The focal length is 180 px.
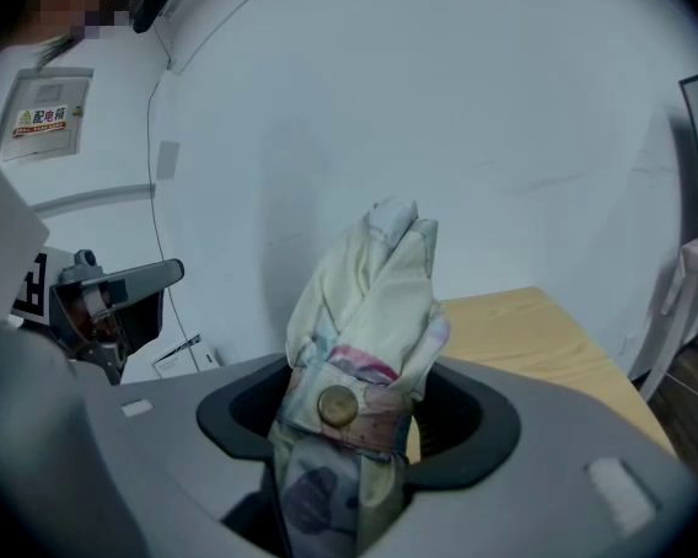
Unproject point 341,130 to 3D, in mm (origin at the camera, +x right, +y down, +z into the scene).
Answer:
(-22, -365, 377)

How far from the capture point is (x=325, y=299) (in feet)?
0.309

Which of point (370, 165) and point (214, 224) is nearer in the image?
point (370, 165)

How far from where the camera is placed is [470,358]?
255 mm

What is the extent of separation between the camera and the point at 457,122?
0.920 feet

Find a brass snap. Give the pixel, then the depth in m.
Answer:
(336, 407), 0.067 m

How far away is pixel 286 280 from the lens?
1.990ft

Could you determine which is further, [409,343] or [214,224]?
[214,224]

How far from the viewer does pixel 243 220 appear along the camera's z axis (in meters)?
0.589

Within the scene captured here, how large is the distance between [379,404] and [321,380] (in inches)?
1.02

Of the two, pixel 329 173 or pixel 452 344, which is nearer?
pixel 452 344

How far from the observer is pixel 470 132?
0.916 feet

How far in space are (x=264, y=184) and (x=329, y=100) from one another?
0.312 metres

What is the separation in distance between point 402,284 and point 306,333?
5.4 centimetres

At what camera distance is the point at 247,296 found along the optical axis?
2.376 feet

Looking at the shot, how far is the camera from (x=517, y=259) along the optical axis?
1.091 feet

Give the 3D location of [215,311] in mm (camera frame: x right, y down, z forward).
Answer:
(-724, 186, 883)

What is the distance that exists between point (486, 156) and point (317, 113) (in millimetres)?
425
